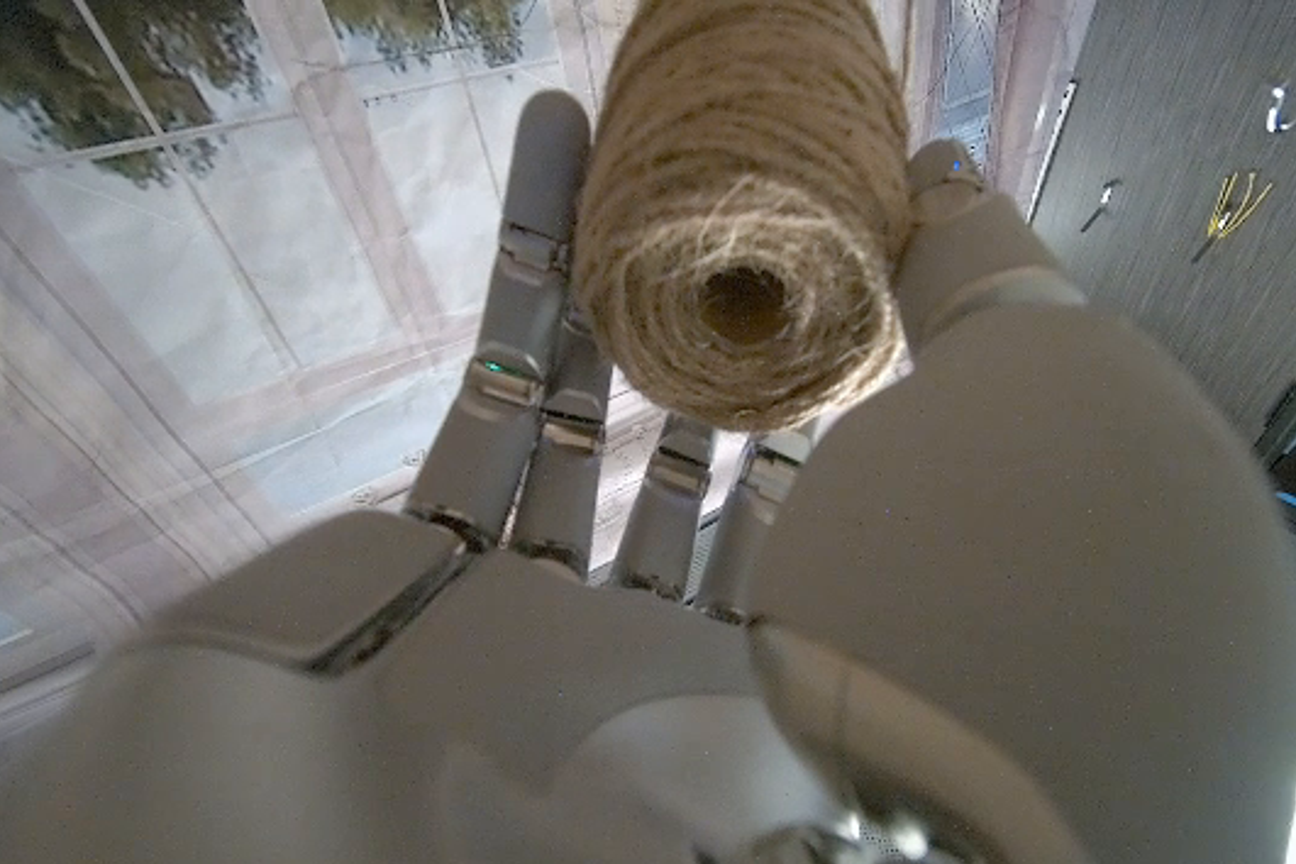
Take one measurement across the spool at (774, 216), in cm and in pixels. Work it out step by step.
Real span ≈ 5.5 cm
Edges: (579, 216), (909, 216)
Span in pixels = 909 − 579 = 330 px
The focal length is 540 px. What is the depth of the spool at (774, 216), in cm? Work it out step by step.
Depth = focal length × real span / span in pixels = 540 × 5.5 / 330 = 9.0 cm
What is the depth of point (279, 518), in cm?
49.8
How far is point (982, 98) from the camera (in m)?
0.70
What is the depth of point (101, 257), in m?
0.35
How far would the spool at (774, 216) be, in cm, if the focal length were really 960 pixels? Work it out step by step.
Depth = focal length × real span / span in pixels = 960 × 5.5 / 330 = 16.0 cm
